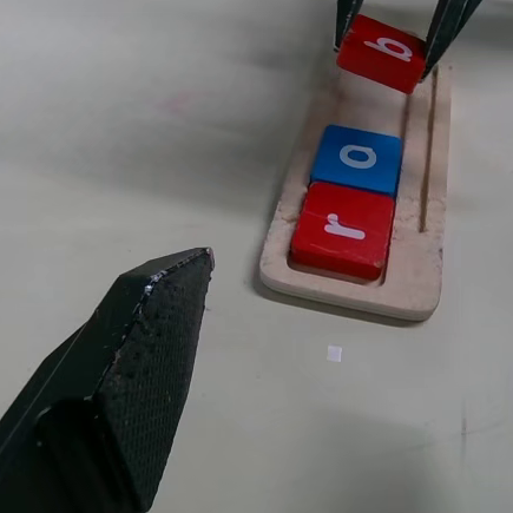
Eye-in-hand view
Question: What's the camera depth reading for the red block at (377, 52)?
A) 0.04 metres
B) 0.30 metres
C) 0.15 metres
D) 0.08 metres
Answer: C

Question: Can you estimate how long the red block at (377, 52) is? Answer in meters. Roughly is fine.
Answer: 0.03 metres.

